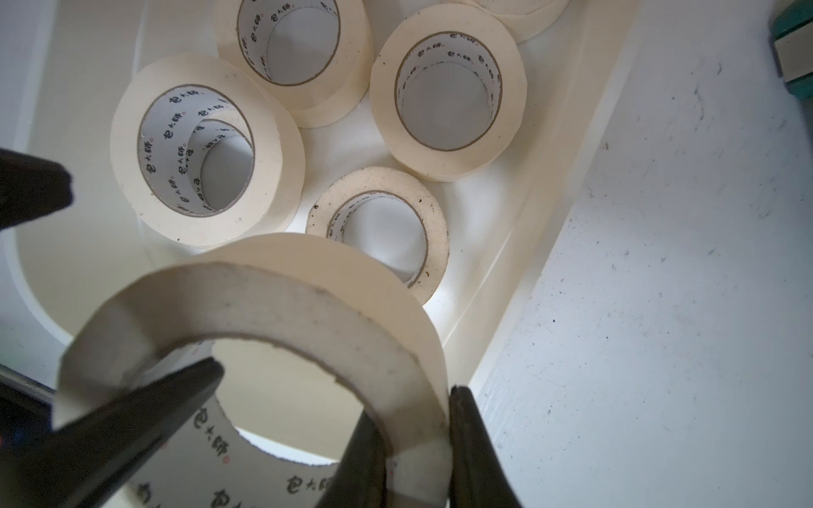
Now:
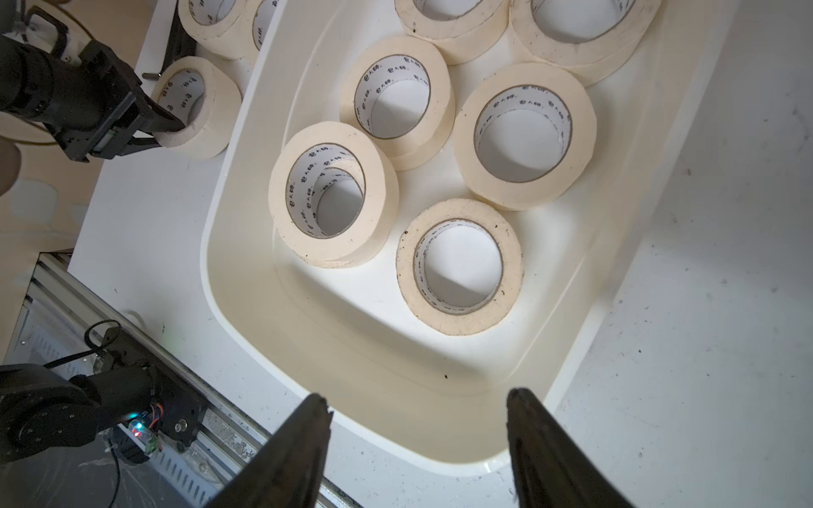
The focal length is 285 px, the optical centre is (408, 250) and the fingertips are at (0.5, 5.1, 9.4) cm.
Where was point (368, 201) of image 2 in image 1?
[259, 168]
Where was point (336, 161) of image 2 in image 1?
[216, 110]
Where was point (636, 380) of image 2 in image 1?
[549, 347]
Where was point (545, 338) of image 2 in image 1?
[470, 319]
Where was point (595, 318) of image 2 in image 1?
[521, 296]
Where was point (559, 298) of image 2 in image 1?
[485, 275]
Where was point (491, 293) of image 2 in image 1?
[415, 275]
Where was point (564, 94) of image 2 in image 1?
[495, 49]
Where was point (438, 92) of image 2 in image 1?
[349, 29]
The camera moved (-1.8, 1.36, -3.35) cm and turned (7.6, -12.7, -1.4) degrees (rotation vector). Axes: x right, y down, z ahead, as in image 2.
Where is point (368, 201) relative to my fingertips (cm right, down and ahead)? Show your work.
Same point in image 1: (259, 168)
Lens distortion: small
Corrected for the turn = (259, 168) rotated by (-7.6, 12.7, 1.4) degrees = (336, 210)
Disparity in x = 336 - 368 = -32 px
Pixels from centre = 336 - 408 = -72 px
Depth = (focal length * move right - pixels from centre * move ahead) / disparity = (285 * (-1.8) - (-72) * (-3.35)) / (-32) = (-513 - 241.2) / (-32) = -754.2 / (-32) = 23.6 cm
Right of the camera ~ -3.4 cm
Down from the camera ~ -3.8 cm
Offset = (right, down, depth) - fingertips = (-3.4, -3.8, 23.6) - (0.5, 5.1, 9.4) = (-3.9, -8.9, 14.2) cm
Would closing now pinch that exact spot? no
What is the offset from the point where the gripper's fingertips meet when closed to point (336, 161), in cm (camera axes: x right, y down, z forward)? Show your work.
Same point in image 1: (216, 110)
Lens distortion: small
Corrected for the turn = (216, 110) rotated by (-7.6, 12.7, 1.4) degrees = (306, 163)
Disparity in x = 306 - 336 = -30 px
Pixels from centre = 306 - 408 = -102 px
Depth = (focal length * move right - pixels from centre * move ahead) / disparity = (285 * (-1.8) - (-102) * (-3.35)) / (-30) = (-513 - 341.7) / (-30) = -854.7 / (-30) = 28.5 cm
Right of the camera ~ -7.3 cm
Down from the camera ~ -8.3 cm
Offset = (right, down, depth) - fingertips = (-7.3, -8.3, 28.5) - (0.5, 5.1, 9.4) = (-7.8, -13.4, 19.1) cm
Would closing now pinch that exact spot? no
